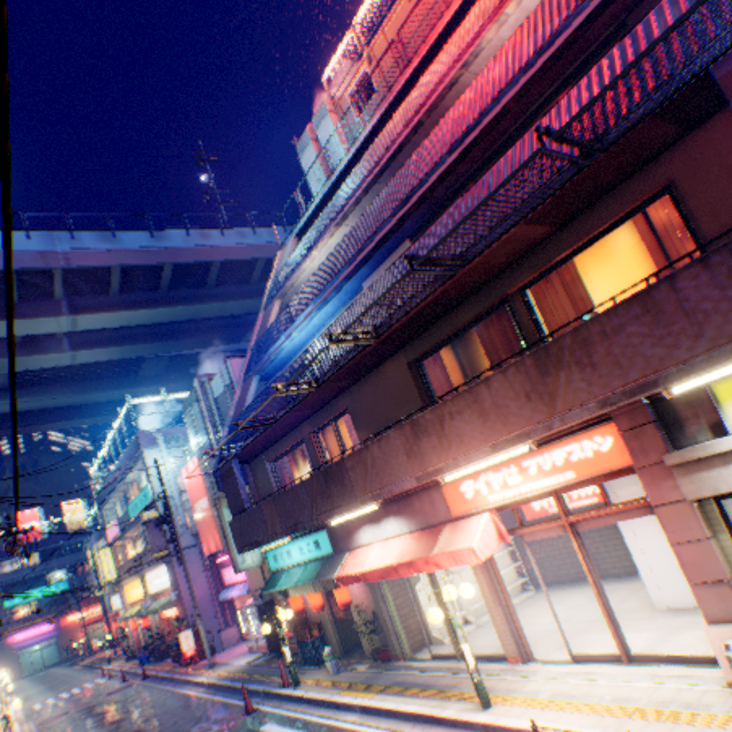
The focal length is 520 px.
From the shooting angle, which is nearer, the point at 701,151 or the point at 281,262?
the point at 701,151

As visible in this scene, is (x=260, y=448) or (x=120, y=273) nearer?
(x=260, y=448)

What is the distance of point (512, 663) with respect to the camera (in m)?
10.6

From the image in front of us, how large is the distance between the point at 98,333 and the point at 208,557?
21928mm

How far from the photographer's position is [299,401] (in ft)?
44.0

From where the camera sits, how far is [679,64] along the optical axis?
6.85m

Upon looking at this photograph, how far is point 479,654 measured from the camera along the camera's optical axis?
1156 centimetres

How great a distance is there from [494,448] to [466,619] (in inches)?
334

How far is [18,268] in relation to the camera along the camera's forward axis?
1190 inches

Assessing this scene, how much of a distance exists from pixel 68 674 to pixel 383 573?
151ft

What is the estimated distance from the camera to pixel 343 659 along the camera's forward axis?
51.2 feet

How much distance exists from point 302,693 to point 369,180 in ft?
49.5

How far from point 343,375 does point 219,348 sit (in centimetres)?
4476

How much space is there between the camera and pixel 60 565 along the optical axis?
209ft

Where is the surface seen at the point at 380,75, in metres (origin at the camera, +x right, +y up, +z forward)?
(0.39, 10.38, 20.34)

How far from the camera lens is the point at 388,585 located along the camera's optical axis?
1413cm

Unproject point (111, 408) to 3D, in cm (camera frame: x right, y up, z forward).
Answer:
(-2880, -485, 5594)

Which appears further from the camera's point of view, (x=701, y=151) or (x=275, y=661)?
(x=275, y=661)

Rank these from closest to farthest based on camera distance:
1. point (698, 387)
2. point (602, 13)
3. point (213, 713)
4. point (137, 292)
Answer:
1. point (698, 387)
2. point (602, 13)
3. point (213, 713)
4. point (137, 292)

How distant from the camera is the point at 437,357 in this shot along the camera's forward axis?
12.0 m

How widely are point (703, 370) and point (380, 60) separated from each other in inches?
643

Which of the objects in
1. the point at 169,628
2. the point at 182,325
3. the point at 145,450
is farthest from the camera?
the point at 182,325

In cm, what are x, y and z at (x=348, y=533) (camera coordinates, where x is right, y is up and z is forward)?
(-54, -471, 1407)
